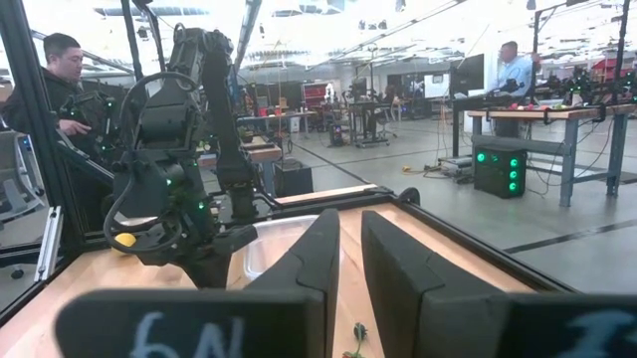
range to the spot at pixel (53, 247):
59.9 cm
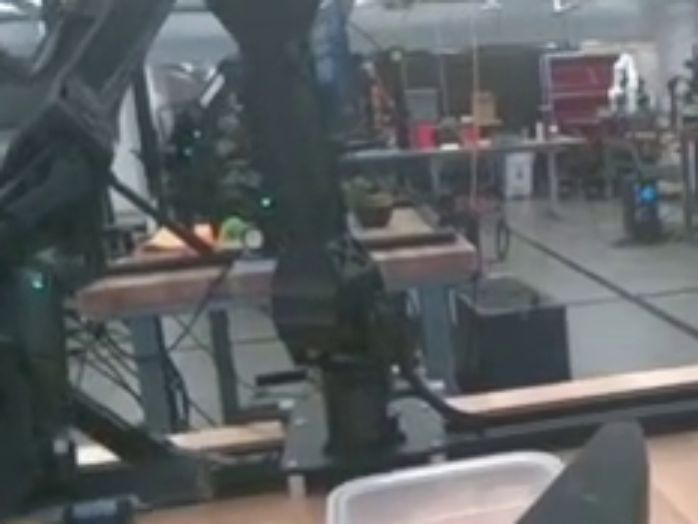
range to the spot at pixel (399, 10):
530.7 cm
